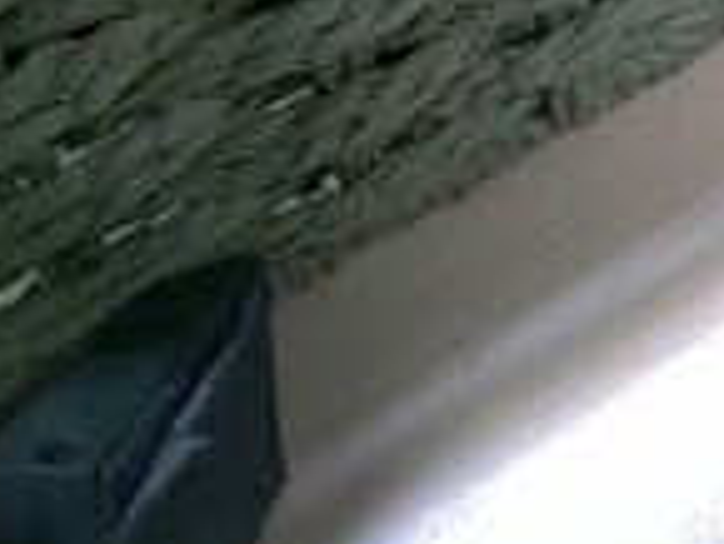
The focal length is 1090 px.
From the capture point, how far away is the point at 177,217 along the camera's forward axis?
0.090 meters

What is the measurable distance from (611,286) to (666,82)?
1.14 inches

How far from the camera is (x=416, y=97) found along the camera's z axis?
10.5cm

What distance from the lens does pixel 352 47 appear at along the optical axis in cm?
8.8

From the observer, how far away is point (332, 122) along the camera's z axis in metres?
0.091

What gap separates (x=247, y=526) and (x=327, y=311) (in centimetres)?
2.3

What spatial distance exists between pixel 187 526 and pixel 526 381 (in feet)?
0.149

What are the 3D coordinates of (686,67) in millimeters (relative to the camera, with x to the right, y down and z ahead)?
(39, -25, 127)

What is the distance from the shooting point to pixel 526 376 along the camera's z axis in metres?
0.111

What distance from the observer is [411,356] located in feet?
0.359

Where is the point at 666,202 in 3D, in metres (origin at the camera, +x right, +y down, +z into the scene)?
(0.034, -0.008, 0.119)

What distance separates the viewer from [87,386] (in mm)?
77

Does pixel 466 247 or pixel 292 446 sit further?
pixel 466 247

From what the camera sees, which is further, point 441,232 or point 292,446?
point 441,232

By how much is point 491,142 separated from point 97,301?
0.048 meters

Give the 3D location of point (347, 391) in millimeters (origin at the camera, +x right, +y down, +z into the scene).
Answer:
(-1, 11, 102)

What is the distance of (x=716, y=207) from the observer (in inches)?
4.63

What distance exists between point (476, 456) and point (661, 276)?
28 mm

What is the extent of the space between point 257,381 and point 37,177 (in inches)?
1.01

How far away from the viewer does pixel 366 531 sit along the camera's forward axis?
101 mm
